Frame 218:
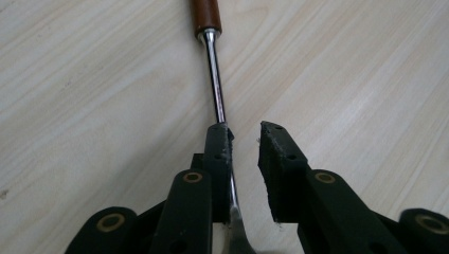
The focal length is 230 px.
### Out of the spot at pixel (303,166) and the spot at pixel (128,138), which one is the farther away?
the spot at pixel (128,138)

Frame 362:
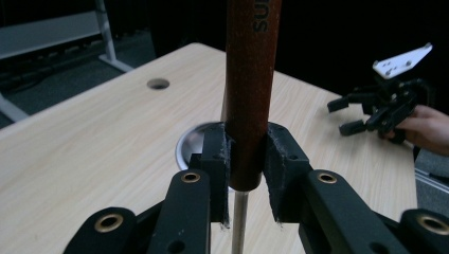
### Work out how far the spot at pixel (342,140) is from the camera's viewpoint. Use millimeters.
442mm

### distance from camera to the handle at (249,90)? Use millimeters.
85mm

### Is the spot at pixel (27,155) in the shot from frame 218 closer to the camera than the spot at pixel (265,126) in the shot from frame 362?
no

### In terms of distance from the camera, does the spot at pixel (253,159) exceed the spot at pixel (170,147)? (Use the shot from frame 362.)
no

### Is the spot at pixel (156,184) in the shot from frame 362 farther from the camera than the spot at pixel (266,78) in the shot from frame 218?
yes

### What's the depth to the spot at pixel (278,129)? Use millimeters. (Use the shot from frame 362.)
96mm

